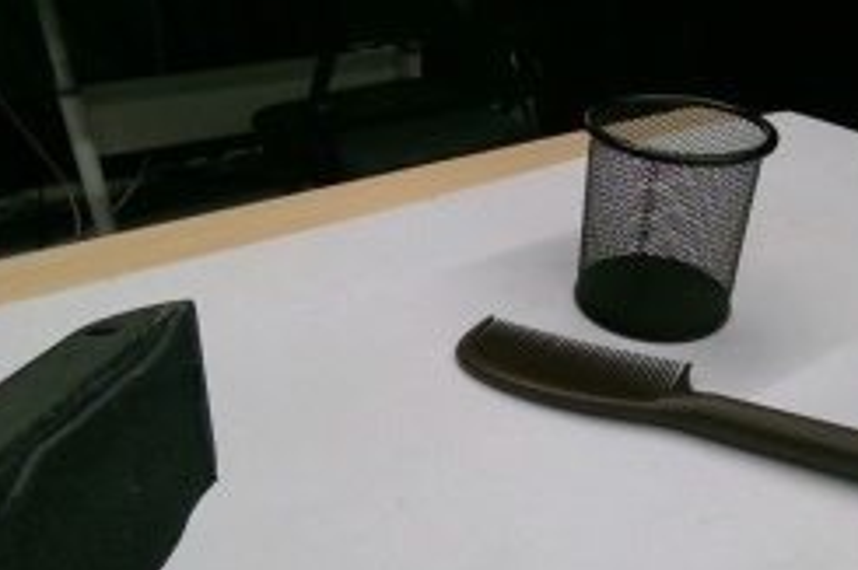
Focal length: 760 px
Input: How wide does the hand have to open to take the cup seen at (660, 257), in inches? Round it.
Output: 3 in or so.
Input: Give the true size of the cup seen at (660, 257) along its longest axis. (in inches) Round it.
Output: around 5 in
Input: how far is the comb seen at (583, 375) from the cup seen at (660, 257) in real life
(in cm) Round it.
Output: About 7 cm apart.
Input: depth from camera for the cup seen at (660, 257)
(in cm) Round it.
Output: Somewhere near 36 cm.
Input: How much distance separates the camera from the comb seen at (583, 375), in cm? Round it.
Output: Around 34 cm.
